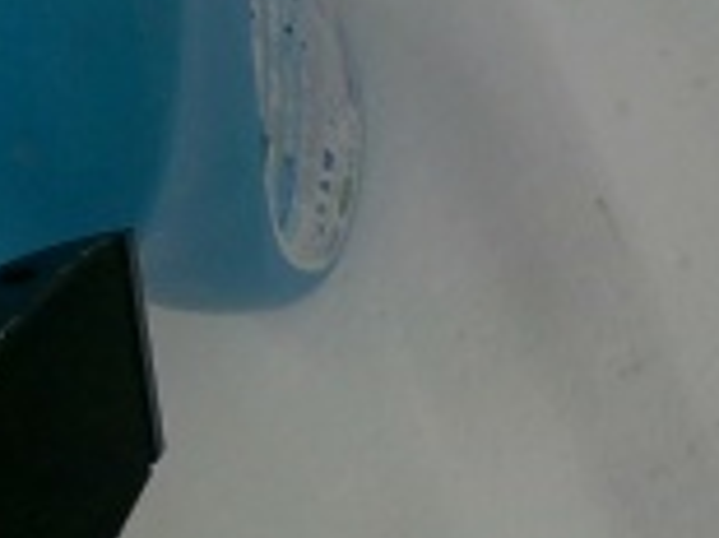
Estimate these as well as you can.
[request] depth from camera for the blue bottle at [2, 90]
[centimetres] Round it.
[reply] 12
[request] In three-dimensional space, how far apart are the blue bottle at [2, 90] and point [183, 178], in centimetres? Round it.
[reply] 3
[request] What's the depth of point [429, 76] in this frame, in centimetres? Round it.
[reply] 28
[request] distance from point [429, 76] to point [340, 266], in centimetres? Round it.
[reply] 6
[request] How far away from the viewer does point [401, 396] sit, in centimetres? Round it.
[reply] 28
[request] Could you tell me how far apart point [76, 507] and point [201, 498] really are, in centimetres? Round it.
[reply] 20
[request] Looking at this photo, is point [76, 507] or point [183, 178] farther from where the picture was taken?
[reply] point [183, 178]
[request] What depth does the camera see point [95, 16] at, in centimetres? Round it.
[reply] 12
